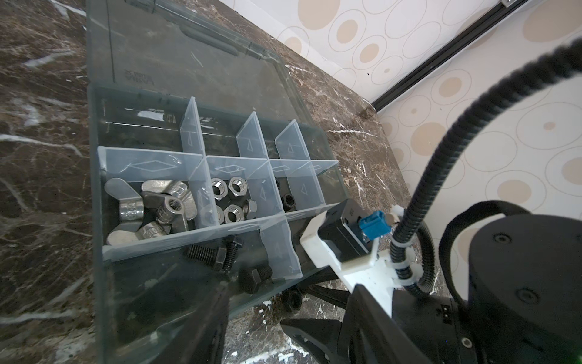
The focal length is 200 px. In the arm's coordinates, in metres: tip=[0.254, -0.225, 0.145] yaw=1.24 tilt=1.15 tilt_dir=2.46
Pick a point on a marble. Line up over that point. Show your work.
Marble: pixel (47, 329)
Spot straight below the gripper: (193, 310)
Gap right in the image ~ -0.090 m
Gap up in the image ~ -0.012 m
Image right, in the arm's axes = (cos(yaw), sin(yaw)) = (cos(1.24), sin(1.24)) = (0.325, 0.946)
Image up, in the arm's axes = (-sin(yaw), cos(yaw)) = (-0.946, 0.325)
Move = gap right * image right + gap up * image up = -0.090 * (0.325, 0.946) + (-0.012) * (-0.946, 0.325) = (-0.018, -0.089) m
New position = tip + move = (0.254, -0.225) + (-0.018, -0.089) = (0.236, -0.314) m
Length of the move = sqrt((-0.018)**2 + (-0.089)**2) = 0.091 m
Lined up to begin with (within 0.02 m)? 0.091 >= 0.02, so no
